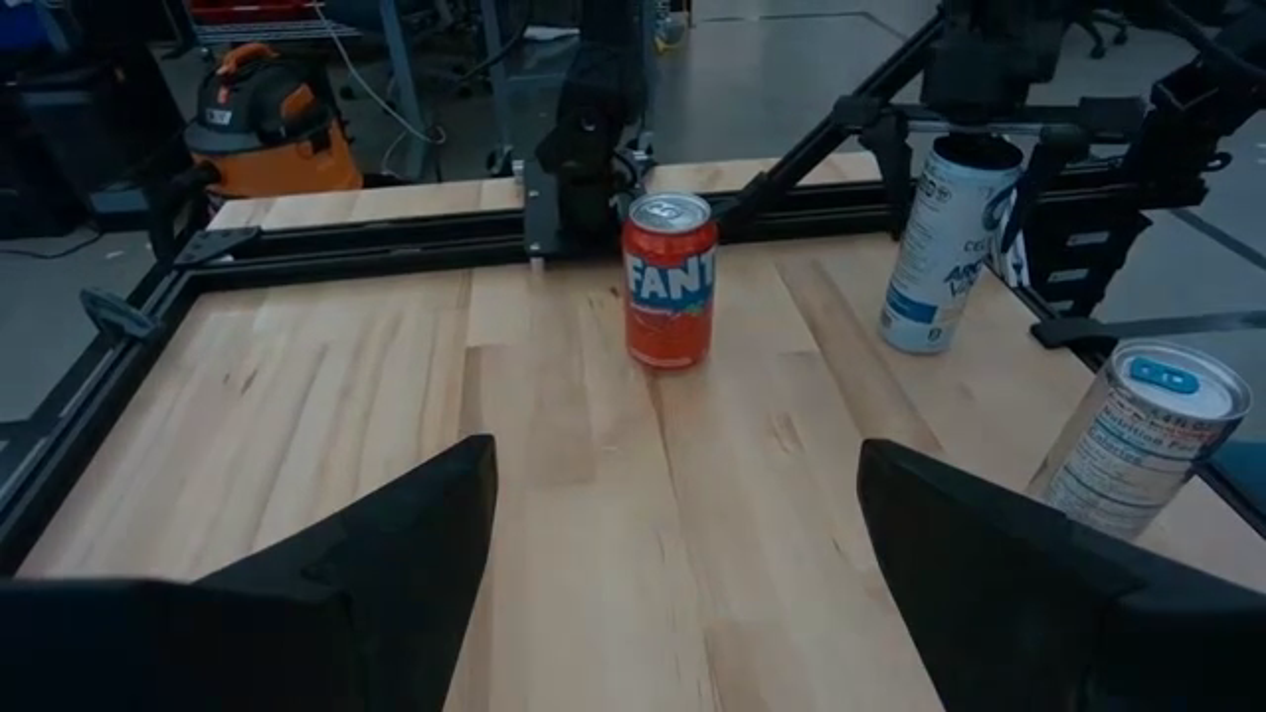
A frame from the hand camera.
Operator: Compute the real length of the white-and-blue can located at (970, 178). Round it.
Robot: 6 inches.
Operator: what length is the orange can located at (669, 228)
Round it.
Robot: 5 inches.
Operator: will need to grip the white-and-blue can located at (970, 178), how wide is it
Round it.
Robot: 2 inches.
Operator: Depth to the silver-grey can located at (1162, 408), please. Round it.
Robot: 11 inches.
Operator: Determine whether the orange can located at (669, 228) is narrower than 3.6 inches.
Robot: Yes.
